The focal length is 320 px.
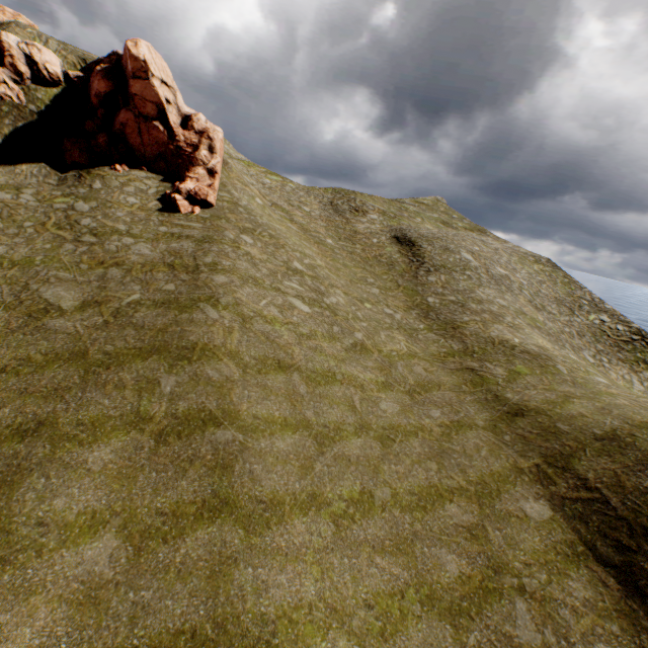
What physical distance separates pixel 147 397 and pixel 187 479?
3603mm

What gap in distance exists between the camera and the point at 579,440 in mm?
14836

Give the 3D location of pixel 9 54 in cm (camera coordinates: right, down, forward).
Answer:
(-2094, -1797, 2158)

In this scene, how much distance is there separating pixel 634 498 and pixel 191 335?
1892cm

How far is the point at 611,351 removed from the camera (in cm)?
3341

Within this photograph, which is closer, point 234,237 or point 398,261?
point 234,237

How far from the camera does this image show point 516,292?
34188 millimetres

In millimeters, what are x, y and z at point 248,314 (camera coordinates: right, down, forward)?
(-3983, -508, 17109)

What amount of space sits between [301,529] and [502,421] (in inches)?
470

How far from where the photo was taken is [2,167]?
20531 millimetres

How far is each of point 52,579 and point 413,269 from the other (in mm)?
31031

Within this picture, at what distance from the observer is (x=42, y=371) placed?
12.5m

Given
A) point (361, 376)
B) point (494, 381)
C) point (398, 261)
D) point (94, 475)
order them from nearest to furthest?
point (94, 475) → point (361, 376) → point (494, 381) → point (398, 261)

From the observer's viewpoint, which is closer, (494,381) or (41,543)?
(41,543)

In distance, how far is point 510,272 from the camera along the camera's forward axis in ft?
125

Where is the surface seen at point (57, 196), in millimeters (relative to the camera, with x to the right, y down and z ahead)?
(-16700, -7954, 20281)

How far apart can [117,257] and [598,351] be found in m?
42.4

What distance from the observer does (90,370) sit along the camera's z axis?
41.9 feet

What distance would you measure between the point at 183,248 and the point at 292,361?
32.7 ft

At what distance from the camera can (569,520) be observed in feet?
40.4

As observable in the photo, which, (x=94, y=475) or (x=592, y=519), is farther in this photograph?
(x=592, y=519)

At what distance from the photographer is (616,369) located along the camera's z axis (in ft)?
103

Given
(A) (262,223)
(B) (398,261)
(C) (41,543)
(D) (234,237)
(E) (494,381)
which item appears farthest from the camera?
(B) (398,261)
